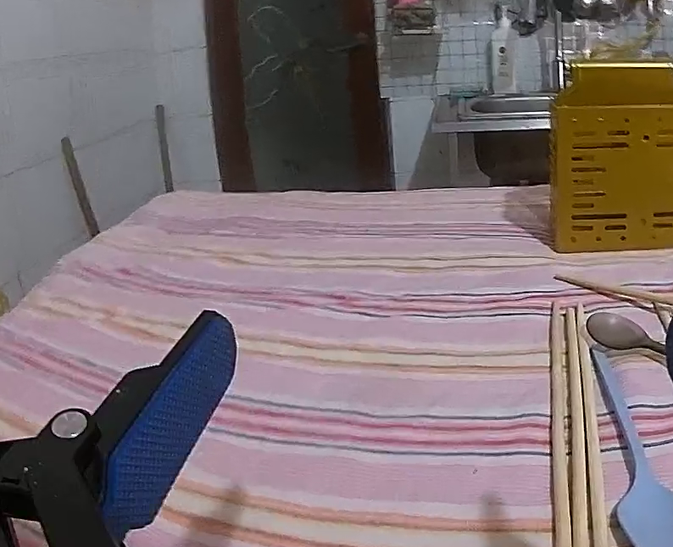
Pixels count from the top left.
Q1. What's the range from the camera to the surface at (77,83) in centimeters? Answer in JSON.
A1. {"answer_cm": 140.6}

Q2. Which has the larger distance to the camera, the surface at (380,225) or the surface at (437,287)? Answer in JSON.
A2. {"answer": "surface at (380,225)"}

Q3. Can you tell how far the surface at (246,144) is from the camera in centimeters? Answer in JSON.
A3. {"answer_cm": 186.9}

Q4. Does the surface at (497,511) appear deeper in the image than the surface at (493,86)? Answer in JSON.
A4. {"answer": false}

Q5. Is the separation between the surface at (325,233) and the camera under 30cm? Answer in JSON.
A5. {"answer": false}

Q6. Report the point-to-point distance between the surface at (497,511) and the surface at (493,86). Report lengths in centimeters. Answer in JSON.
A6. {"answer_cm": 155.5}

